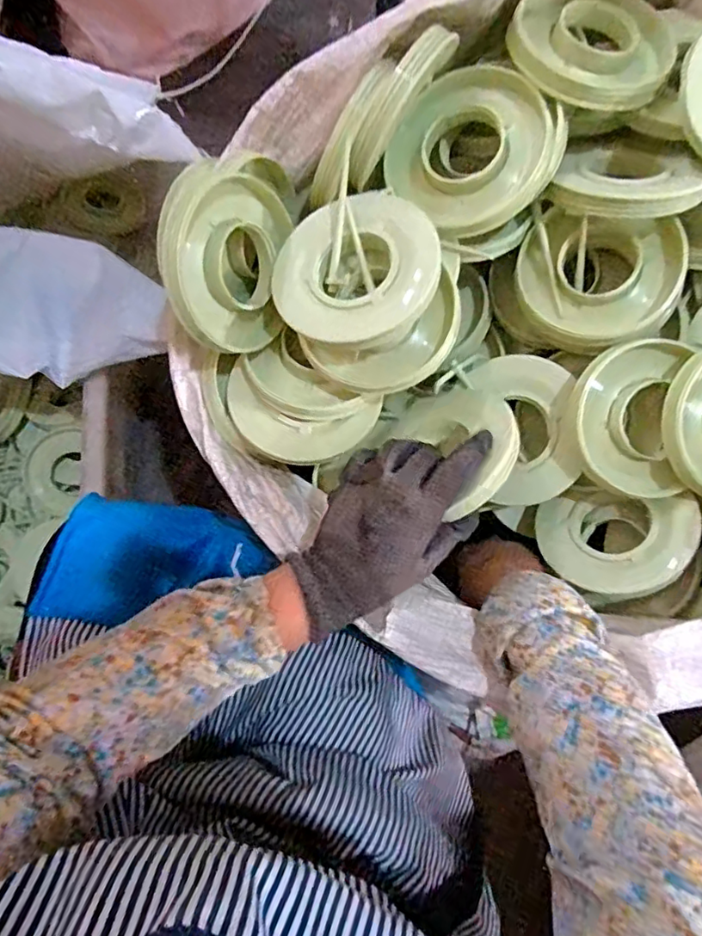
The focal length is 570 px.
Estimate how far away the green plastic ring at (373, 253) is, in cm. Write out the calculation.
Edges: (272, 270), (441, 270)
Real size ≈ 13.0 cm
Size in pixels = 441 − 272 = 169 px
Distance = focal length × real size ÷ size in pixels = 570 × 13.0 ÷ 169 = 43.8 cm
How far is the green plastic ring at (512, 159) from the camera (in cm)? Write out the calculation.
Edges: (534, 86), (421, 209)
Real size ≈ 13.2 cm
Size in pixels = √((534 − 421)² + (209 − 86)²) = 167 px
Distance = focal length × real size ÷ size in pixels = 570 × 13.2 ÷ 167 = 45.1 cm
